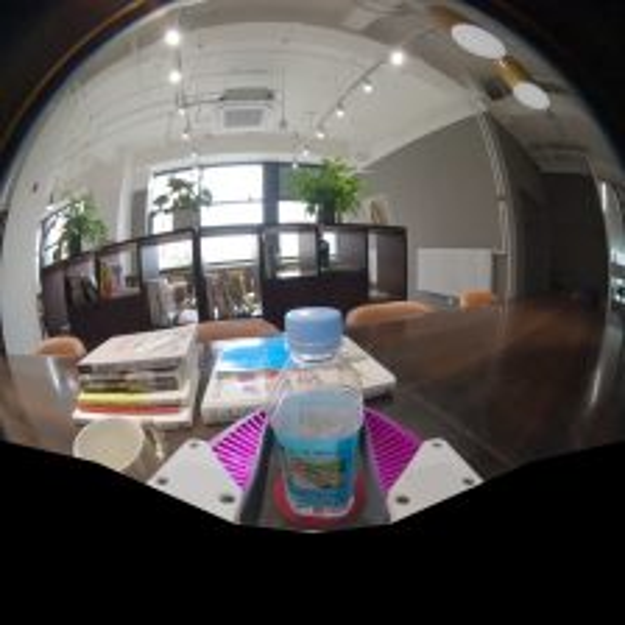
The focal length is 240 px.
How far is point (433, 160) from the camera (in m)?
3.011
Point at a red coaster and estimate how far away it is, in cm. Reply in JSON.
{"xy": [277, 489], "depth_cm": 18.2}
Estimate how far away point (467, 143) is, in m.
2.271
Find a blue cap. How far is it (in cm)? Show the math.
Position in the image: (316, 330)
Edge pixels: (285, 330), (341, 330)
Size in the image = 341 - 285 = 56 px
Actual size: about 3.0 cm
Distance = focal length * actual size / size in the image = 240 * 3.0 / 56 = 12.9 cm
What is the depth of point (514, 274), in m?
2.109
